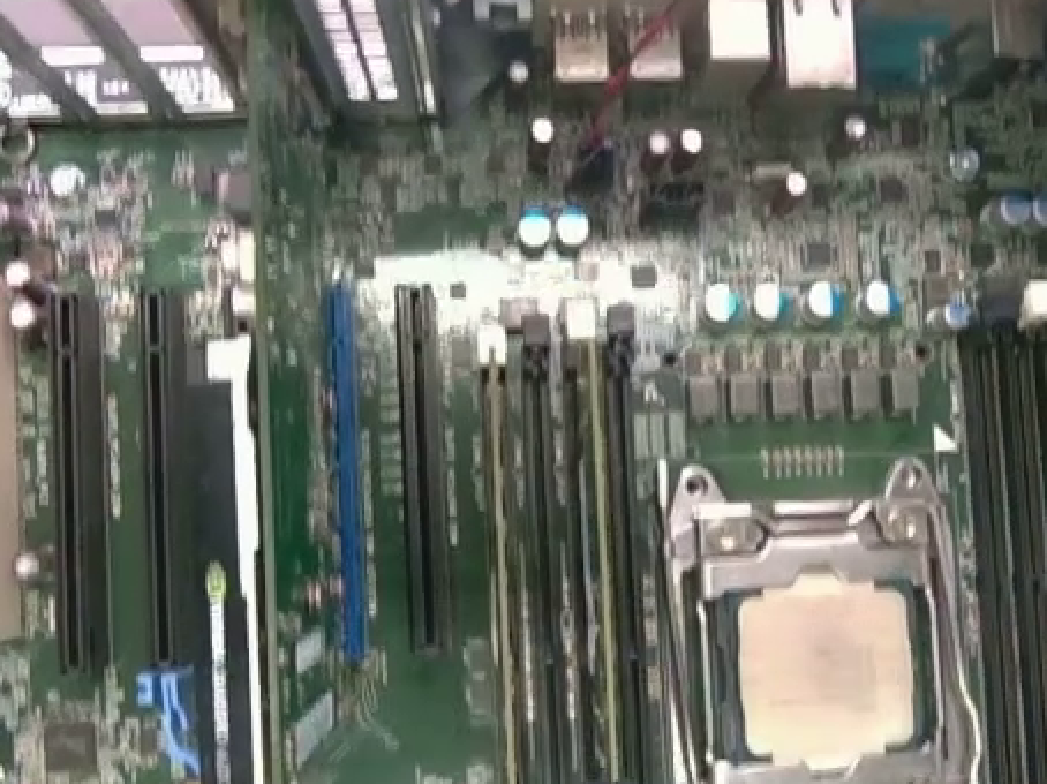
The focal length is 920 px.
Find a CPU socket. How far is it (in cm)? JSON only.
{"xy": [819, 688], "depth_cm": 22.3}
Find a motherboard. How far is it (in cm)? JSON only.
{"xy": [337, 496], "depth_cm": 20.9}
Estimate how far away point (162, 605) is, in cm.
21.5
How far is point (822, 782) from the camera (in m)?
0.223
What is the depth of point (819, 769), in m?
0.223
